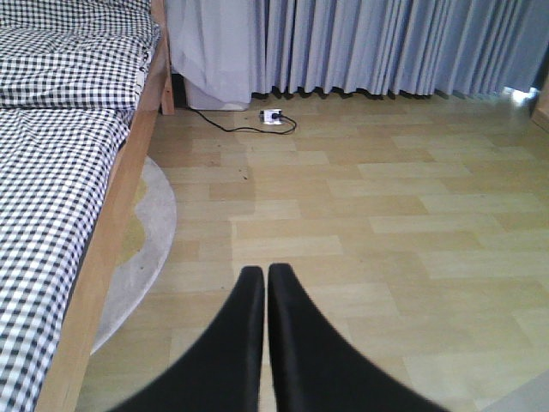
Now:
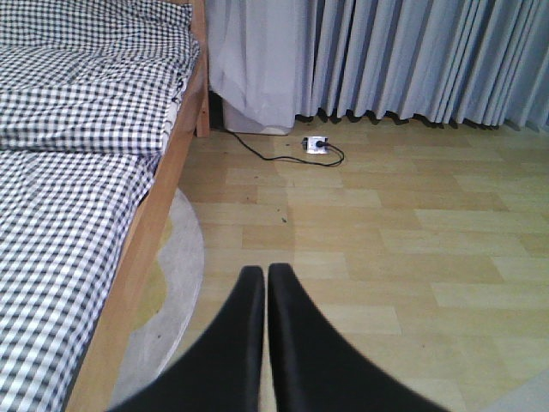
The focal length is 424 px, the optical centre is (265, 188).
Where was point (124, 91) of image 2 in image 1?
[99, 58]
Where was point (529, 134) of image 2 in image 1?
[456, 101]
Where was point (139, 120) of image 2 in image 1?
[114, 80]
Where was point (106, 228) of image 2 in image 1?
[96, 158]
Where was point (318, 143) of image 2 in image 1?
[273, 115]
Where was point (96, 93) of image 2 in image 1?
[75, 60]
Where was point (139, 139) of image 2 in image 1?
[115, 95]
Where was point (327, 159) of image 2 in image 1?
[281, 128]
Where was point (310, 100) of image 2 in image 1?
[265, 79]
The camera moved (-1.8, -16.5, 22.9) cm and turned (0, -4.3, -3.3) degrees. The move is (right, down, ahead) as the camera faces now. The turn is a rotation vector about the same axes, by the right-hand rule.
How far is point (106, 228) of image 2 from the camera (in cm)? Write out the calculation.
Match in image 1: (96, 158)
Lens distortion: small
Corrected for the turn = (96, 158) rotated by (0, 4.3, 3.3) degrees = (134, 150)
Parallax in y = 150 - 228 = -78 px
Pixels from centre = 150 - 188 = -38 px
Depth = (focal length × move down - pixels from centre × move ahead) / parallax = (424 × (-16.5) - (-38) × 22.9) / (-78) = (-6996 - (-870.2)) / (-78) = -6125.8 / (-78) = 78.5 cm
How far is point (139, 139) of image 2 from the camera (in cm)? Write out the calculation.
Match in image 1: (115, 95)
Lens distortion: small
Corrected for the turn = (115, 95) rotated by (0, 4.3, 3.3) degrees = (155, 90)
Parallax in y = 90 - 139 = -49 px
Pixels from centre = 90 - 188 = -98 px
Depth = (focal length × move down - pixels from centre × move ahead) / parallax = (424 × (-16.5) - (-98) × 22.9) / (-49) = (-6996 - (-2244.2)) / (-49) = -4751.8 / (-49) = 97.0 cm
